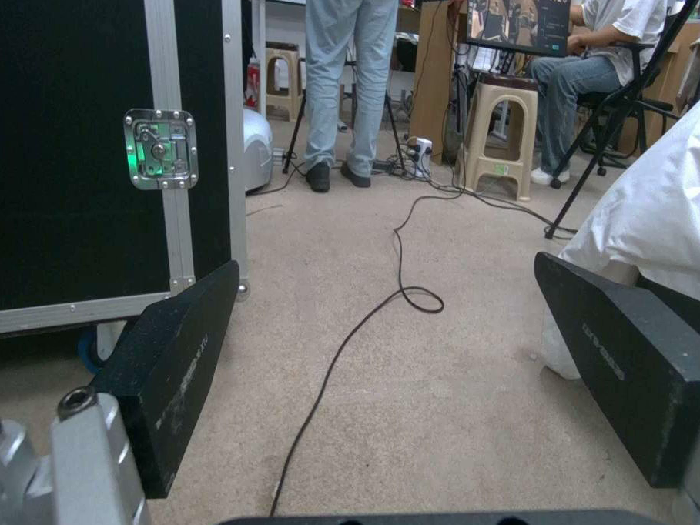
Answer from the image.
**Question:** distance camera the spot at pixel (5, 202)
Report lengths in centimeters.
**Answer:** 53.7

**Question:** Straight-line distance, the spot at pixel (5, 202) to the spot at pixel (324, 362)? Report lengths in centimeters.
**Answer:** 55.9

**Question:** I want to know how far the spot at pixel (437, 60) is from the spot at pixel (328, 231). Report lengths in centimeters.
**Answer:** 110.5

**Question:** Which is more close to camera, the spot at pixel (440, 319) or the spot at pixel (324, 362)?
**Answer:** spot at pixel (324, 362)

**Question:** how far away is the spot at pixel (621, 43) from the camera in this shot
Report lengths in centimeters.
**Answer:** 174.3

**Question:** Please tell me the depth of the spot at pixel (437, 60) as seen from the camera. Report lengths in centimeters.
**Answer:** 195.2

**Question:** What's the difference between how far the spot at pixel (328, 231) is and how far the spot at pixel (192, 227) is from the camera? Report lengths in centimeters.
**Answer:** 67.6

